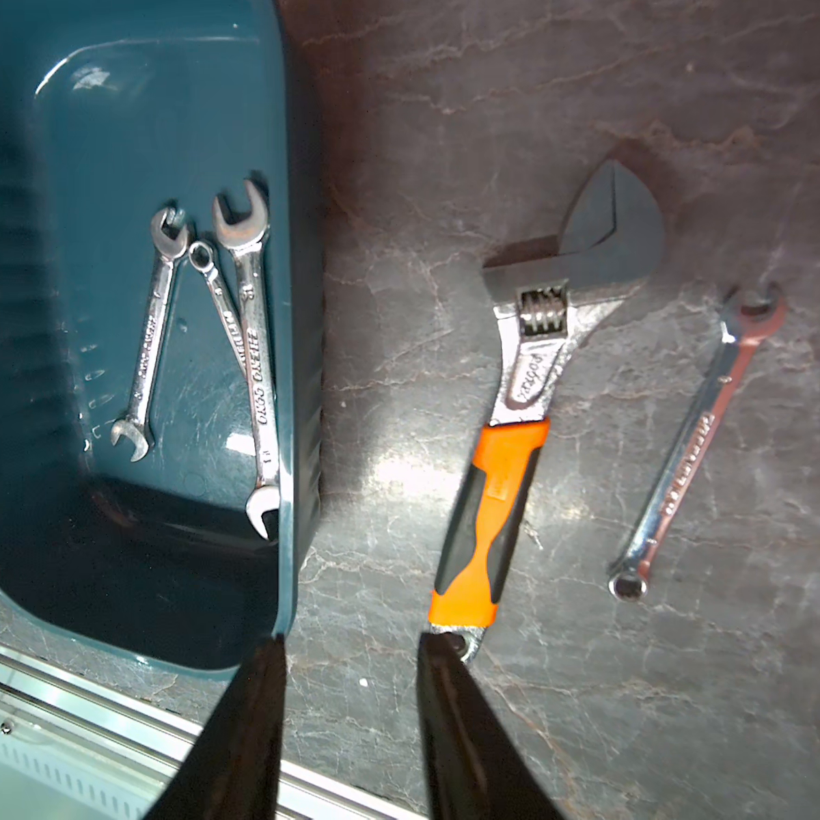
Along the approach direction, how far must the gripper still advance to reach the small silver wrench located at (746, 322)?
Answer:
88mm
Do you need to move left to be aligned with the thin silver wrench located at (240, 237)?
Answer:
yes
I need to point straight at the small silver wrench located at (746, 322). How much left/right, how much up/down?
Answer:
right 133mm / up 42mm
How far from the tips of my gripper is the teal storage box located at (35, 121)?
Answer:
243mm
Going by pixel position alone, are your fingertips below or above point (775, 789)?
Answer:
above
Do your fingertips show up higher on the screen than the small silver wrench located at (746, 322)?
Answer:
no
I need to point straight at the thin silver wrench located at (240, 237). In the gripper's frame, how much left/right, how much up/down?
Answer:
left 45mm / up 60mm
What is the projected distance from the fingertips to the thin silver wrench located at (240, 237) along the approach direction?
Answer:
136mm
